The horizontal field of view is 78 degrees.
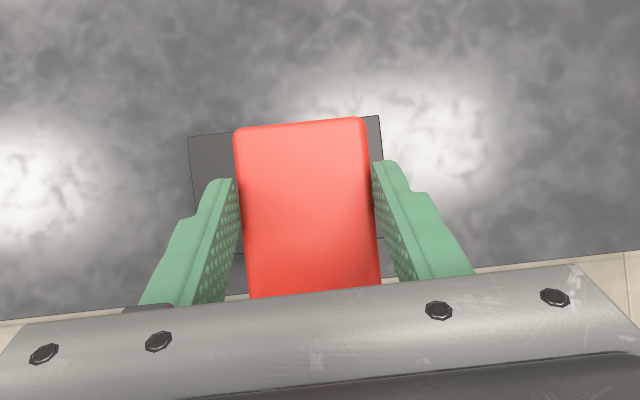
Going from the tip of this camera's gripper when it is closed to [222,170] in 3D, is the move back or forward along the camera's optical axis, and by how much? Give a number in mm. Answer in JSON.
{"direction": "forward", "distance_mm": 281}

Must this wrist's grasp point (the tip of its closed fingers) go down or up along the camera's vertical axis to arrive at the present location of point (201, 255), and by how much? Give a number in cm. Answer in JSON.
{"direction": "down", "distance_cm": 2.0}

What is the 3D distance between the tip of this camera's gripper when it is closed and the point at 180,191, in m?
0.338

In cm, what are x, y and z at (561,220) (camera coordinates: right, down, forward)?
(28.3, 2.4, 46.0)

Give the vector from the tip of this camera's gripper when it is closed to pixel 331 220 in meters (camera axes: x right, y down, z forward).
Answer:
(0.011, 0.012, -0.004)

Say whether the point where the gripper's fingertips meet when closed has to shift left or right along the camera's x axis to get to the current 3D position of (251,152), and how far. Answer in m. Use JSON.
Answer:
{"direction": "left", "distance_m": 0.022}

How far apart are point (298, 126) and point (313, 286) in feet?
0.215

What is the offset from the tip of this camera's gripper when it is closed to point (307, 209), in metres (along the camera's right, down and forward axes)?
(0.001, 0.008, -0.004)

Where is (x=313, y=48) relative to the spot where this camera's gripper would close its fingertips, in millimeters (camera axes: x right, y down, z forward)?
(-1, -173, 295)

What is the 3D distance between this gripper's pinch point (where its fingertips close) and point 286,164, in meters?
0.014

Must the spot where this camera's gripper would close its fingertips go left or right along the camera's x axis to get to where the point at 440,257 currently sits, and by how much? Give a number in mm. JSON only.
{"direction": "right", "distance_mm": 37}

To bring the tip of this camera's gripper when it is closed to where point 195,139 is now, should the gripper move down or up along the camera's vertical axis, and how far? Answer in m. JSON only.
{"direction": "up", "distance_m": 0.065}

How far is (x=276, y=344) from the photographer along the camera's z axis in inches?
2.64

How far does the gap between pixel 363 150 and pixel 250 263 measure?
2.57 inches

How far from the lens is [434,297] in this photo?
0.073 metres

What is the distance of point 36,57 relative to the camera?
46.1cm

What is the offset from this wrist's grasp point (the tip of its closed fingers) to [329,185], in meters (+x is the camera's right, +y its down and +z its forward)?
(0.010, -0.002, -0.004)

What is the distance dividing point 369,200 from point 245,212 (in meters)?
0.051

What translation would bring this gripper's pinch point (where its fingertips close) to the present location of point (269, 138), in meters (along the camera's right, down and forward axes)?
(-0.014, -0.021, -0.005)

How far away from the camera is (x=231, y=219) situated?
0.482 feet
